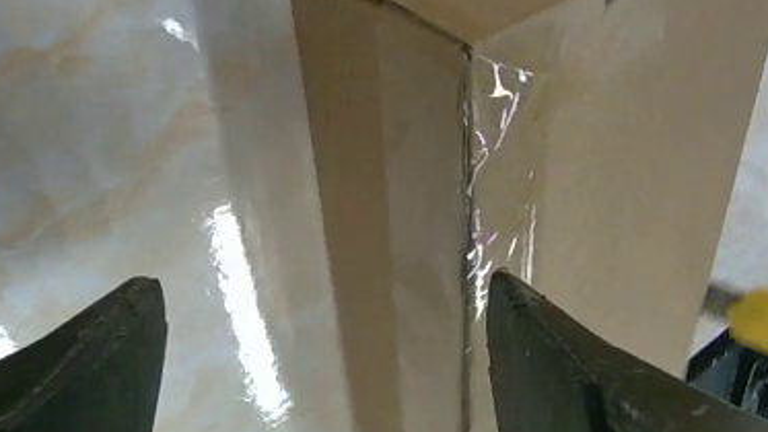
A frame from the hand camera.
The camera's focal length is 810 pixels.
> Tell me how much farther the gripper must advance to line up with the box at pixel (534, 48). Use millimeters. Format: JSON
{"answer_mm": 23}
> Does the box lie left or right of the jaws? Format: JSON
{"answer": "right"}
